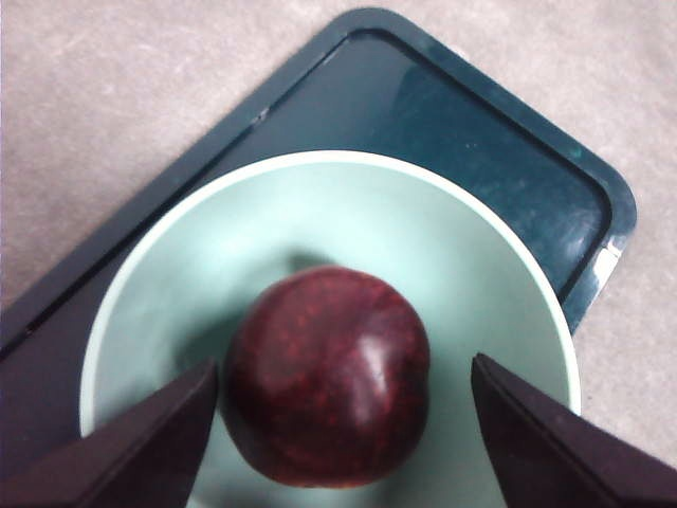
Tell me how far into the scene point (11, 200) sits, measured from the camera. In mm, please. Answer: 183 mm from the camera.
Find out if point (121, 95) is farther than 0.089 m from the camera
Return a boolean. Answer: True
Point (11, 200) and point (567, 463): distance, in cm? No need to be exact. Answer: Approximately 20 cm.
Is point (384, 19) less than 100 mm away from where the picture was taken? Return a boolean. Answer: False
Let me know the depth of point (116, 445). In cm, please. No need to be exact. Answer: Depth: 8 cm.
